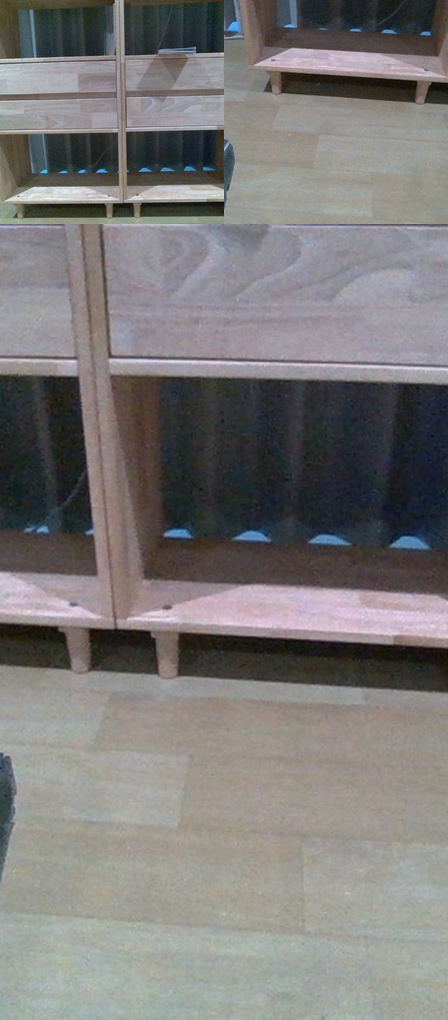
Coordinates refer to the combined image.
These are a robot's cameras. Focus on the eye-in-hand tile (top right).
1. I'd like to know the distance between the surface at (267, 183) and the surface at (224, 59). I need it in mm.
approx. 611 millimeters
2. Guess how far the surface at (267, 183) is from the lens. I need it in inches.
approx. 30.0 inches
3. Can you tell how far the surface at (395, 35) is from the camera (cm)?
approx. 114.2 centimeters
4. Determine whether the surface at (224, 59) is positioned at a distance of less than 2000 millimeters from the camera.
yes
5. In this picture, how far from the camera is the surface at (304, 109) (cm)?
approx. 98.2 centimeters
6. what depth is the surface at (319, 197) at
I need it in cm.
approx. 74.0 centimeters
